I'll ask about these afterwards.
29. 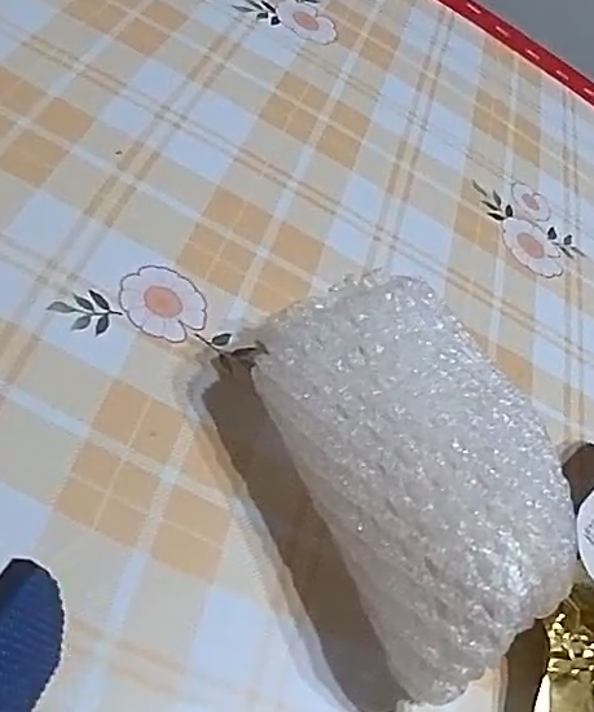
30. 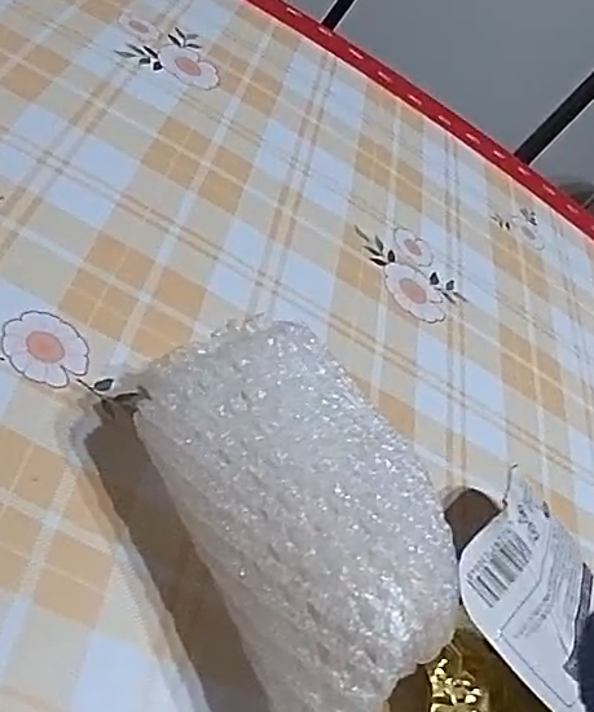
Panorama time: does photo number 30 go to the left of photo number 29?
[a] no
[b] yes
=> a
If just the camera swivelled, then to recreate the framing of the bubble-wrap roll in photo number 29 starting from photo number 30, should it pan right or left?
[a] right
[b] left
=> b
